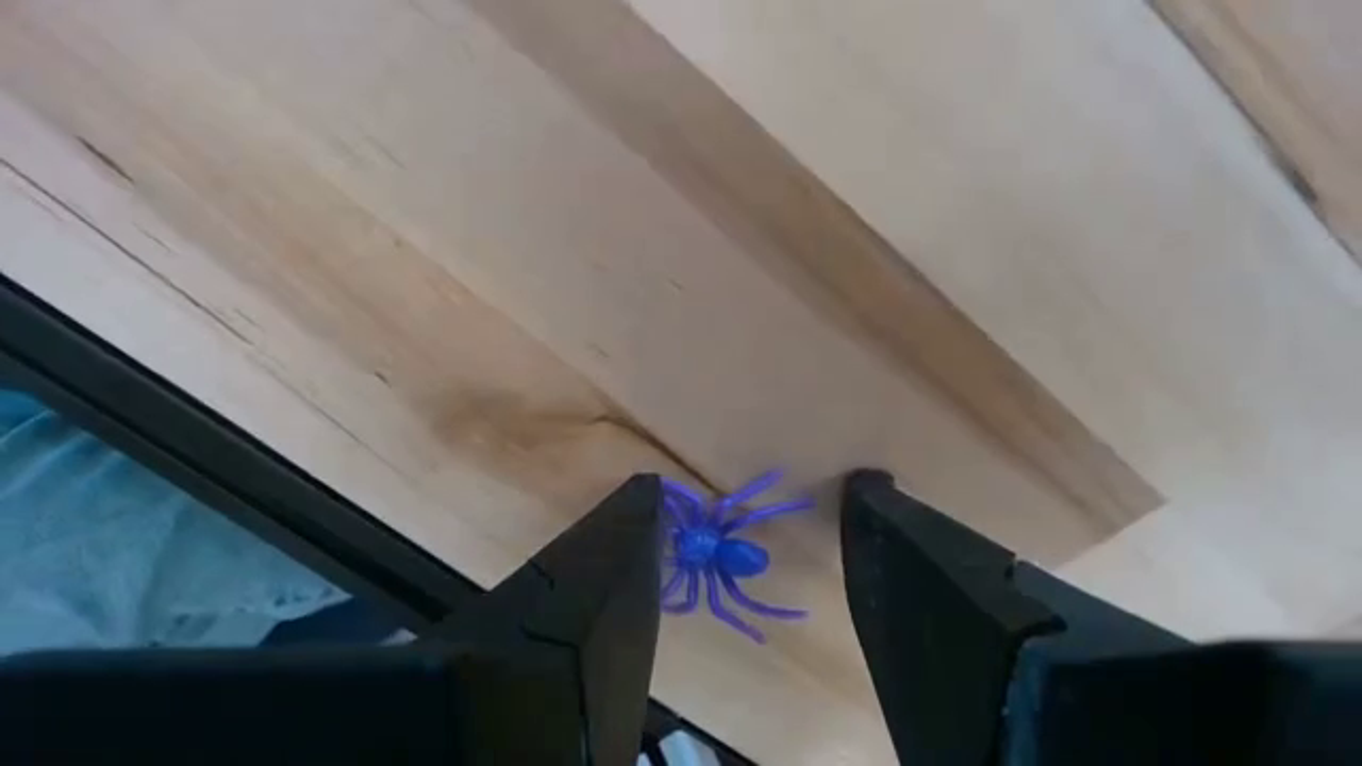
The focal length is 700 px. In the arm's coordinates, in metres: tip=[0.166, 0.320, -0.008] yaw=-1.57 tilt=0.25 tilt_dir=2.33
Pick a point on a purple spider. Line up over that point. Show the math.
Purple spider: at (718, 556)
Spot straight below the gripper: (760, 501)
Offset right in the picture ≈ -0.006 m
Offset up in the picture ≈ -0.012 m
Picture right, in the arm's axes = (cos(yaw), sin(yaw)) = (cos(-1.57), sin(-1.57)) = (0.001, -1.000)
Picture up, in the arm's axes = (-sin(yaw), cos(yaw)) = (1.000, 0.001)
Move = offset right × picture right + offset up × picture up = -0.006 × (0.001, -1.000) + (-0.012) × (1.000, 0.001) = (-0.012, 0.006) m
New position = tip + move = (0.166, 0.320) + (-0.012, 0.006) = (0.154, 0.326) m
Distance to move = √((-0.012)² + 0.006²) = 0.013 m
Lined up already (within 0.02 m)? 0.013 < 0.02, so yes
